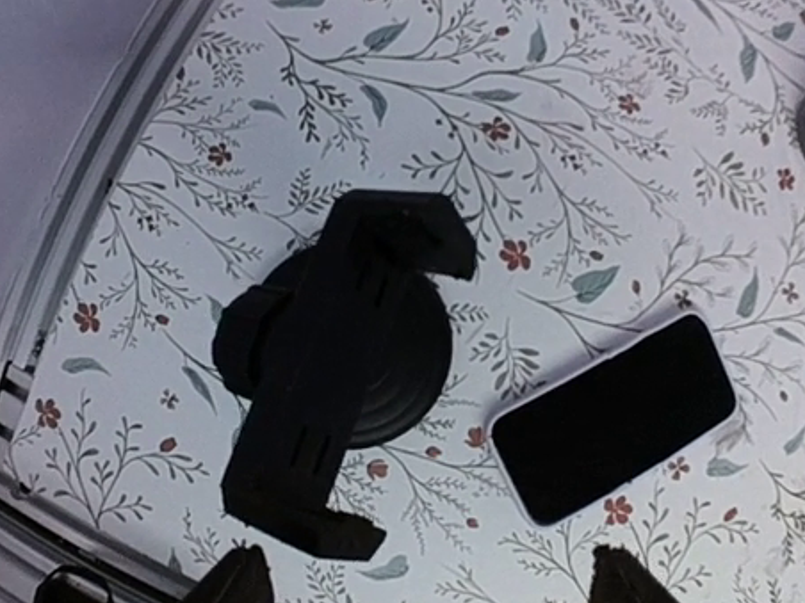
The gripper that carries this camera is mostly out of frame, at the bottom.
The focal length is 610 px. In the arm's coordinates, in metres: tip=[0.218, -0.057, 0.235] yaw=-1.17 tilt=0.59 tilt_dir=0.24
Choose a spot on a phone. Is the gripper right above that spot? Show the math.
Phone: at (585, 436)
Spot straight below the gripper: (383, 428)
Gap right in the image ≈ 0.111 m
Gap up in the image ≈ -0.007 m
Image right, in the arm's axes = (cos(yaw), sin(yaw)) = (cos(-1.17), sin(-1.17)) = (0.390, -0.921)
Image up, in the arm's axes = (-sin(yaw), cos(yaw)) = (0.921, 0.390)
Move = gap right × image right + gap up × image up = 0.111 × (0.390, -0.921) + (-0.007) × (0.921, 0.390) = (0.037, -0.105) m
Target = tip + move = (0.218, -0.057) + (0.037, -0.105) = (0.255, -0.162) m
Distance to move = √(0.037² + (-0.105)²) = 0.111 m
Lined up (within 0.02 m)? 0.111 ≥ 0.02, so no
